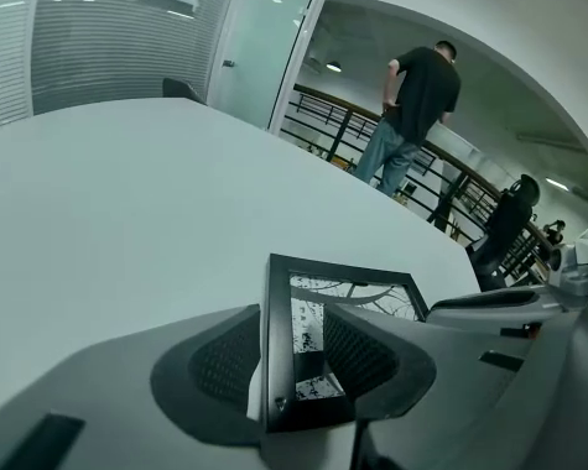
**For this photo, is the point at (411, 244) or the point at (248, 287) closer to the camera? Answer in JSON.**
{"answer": "point at (248, 287)"}

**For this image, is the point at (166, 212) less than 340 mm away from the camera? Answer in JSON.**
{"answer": true}

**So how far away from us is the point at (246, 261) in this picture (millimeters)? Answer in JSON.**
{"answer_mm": 169}

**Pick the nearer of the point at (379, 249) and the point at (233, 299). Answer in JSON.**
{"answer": "point at (233, 299)"}

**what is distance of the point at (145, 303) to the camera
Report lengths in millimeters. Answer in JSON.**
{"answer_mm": 110}

